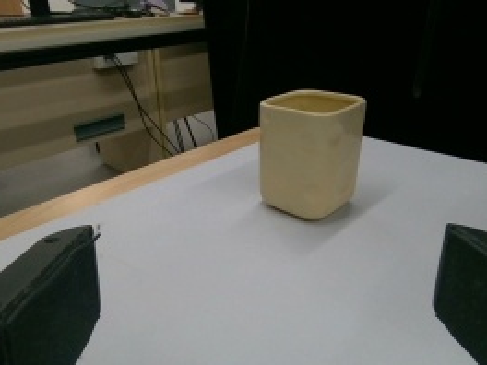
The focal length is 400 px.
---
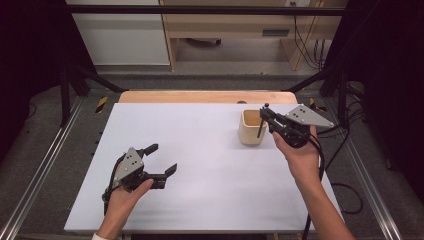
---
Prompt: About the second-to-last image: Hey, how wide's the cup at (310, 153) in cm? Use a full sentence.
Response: The real width of the cup at (310, 153) is roughly 9.9 cm.

